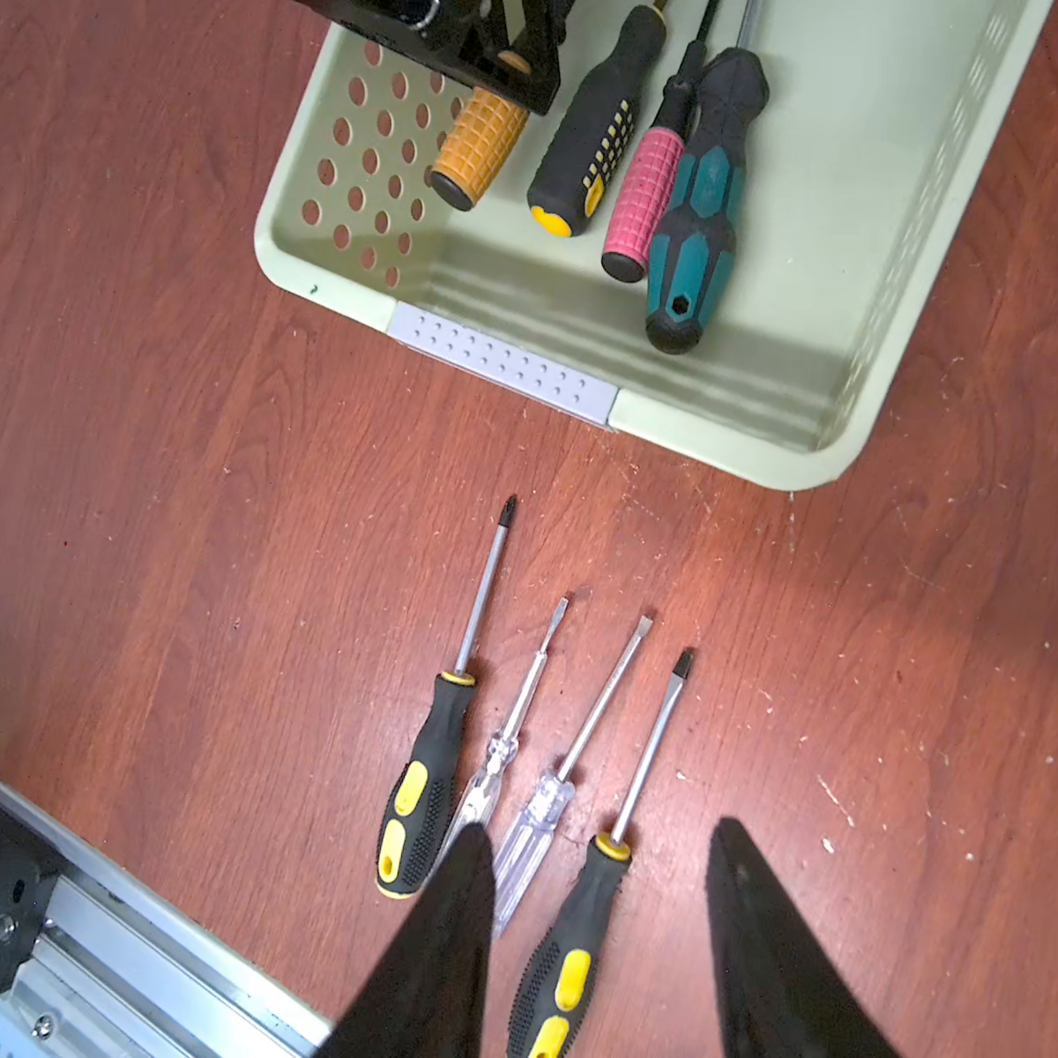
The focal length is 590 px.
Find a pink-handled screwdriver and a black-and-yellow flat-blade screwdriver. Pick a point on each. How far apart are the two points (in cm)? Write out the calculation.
Pink-handled screwdriver: at (644, 200), depth ≈ 23.6 cm
Black-and-yellow flat-blade screwdriver: at (584, 152), depth ≈ 24.2 cm
Gap across the image ≈ 3.2 cm
Depth gap = 24.2 - 23.6 = 0.6 cm
Distance = sqrt(gap across the image^2 + depth gap^2) = sqrt(3.2^2 + 0.6^2) = 3.3 cm
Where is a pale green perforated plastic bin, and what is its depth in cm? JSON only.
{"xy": [890, 75], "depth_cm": 23.3}
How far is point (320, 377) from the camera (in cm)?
29.0
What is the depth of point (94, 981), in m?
0.29
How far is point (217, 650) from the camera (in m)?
0.29
